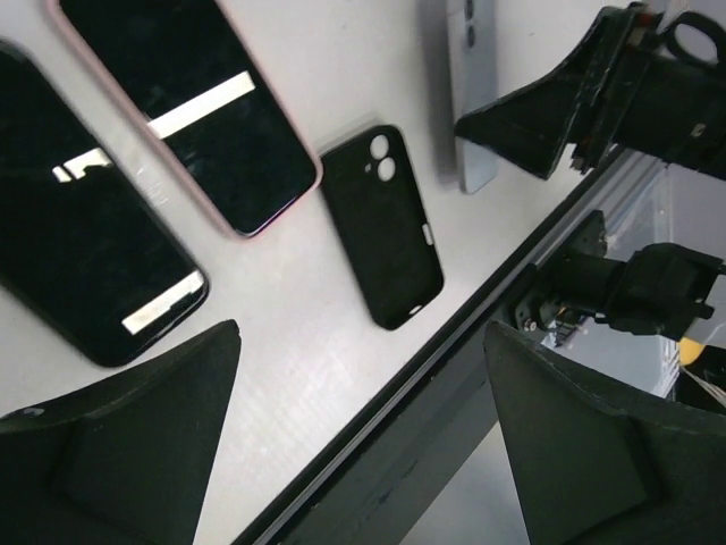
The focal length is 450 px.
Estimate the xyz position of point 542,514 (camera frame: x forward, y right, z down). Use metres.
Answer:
(0.101, 0.041, 0.054)

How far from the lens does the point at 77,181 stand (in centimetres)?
20.9

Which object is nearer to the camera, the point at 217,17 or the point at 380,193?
the point at 217,17

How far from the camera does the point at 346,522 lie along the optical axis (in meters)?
0.39

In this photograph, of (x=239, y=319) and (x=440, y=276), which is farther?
(x=440, y=276)

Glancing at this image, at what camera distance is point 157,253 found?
0.24m

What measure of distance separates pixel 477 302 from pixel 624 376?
451 mm

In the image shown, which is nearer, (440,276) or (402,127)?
(402,127)

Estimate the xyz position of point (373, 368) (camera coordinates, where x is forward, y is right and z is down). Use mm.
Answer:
(373, 7, 74)

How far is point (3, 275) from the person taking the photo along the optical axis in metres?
0.20

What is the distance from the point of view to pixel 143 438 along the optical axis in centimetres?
8.6

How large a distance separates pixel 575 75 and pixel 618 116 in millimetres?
37

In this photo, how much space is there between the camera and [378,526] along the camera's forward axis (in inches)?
16.34

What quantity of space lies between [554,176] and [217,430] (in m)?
0.46

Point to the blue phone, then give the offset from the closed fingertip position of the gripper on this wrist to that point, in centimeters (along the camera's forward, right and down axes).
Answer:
(477, 102), offset (18.8, 8.6, -15.1)

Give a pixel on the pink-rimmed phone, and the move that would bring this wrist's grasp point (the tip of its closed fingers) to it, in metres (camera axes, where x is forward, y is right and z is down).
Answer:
(187, 114), offset (0.082, -0.092, -0.104)

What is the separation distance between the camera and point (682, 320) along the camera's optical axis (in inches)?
15.73

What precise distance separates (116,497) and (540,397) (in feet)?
0.29

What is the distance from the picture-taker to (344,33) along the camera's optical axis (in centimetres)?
28.9
